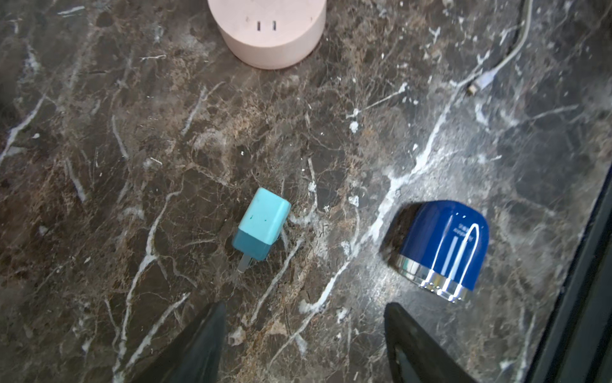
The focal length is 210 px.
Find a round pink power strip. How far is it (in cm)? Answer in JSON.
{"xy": [271, 31], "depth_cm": 17.4}
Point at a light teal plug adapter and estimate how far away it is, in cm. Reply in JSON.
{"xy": [260, 226], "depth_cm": 15.2}
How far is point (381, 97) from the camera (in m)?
0.198
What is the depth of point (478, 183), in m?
0.192
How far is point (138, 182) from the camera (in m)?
0.198
